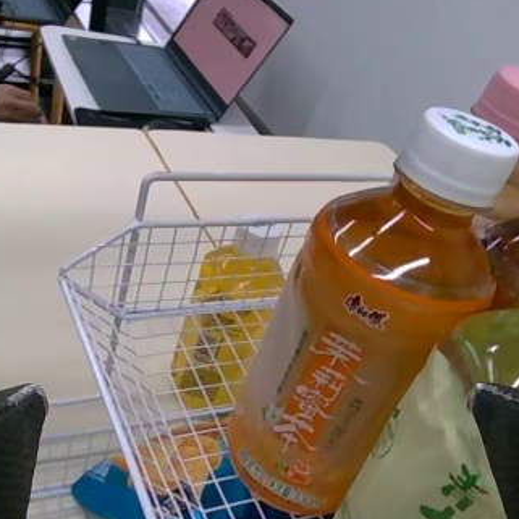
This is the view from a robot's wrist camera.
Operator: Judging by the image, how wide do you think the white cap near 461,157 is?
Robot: roughly 3.1 cm
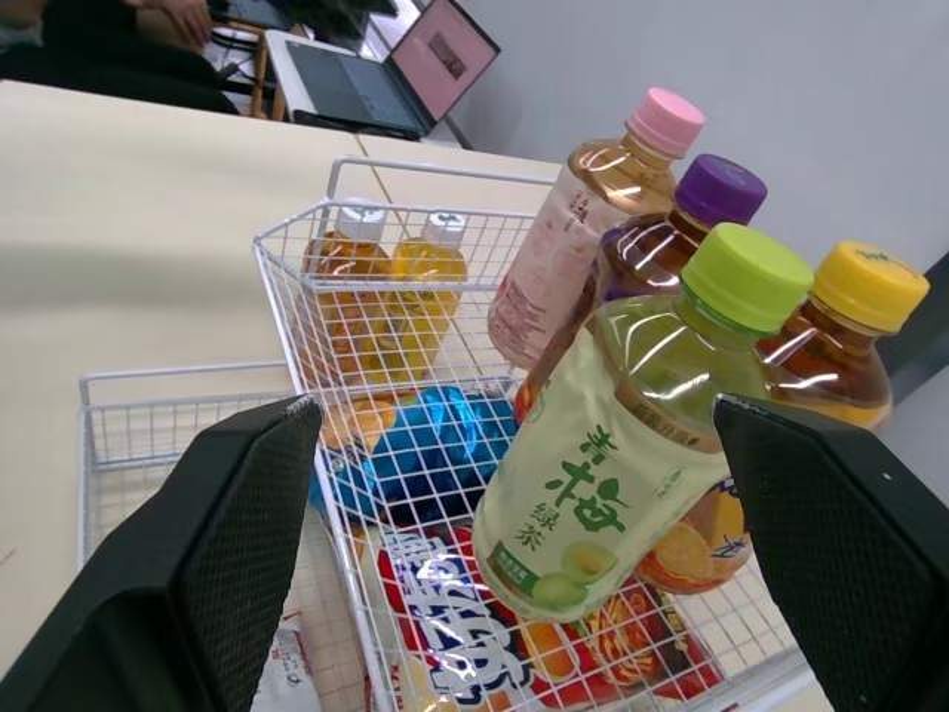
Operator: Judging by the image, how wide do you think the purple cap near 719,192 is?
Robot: roughly 3.1 cm
